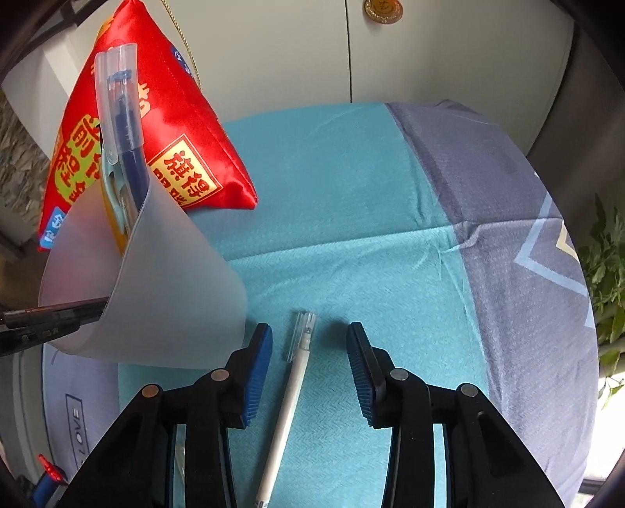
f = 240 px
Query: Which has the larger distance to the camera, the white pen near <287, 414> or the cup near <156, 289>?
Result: white pen
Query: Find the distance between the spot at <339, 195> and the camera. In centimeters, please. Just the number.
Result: 16.3
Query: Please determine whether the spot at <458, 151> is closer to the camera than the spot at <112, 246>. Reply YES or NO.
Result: NO
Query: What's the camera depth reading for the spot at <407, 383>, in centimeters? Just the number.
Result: 7.4
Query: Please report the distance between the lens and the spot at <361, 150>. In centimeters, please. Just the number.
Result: 18.2
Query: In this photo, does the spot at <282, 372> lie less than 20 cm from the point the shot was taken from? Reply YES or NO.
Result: YES
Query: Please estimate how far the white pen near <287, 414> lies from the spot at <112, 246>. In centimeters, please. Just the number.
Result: 11.6
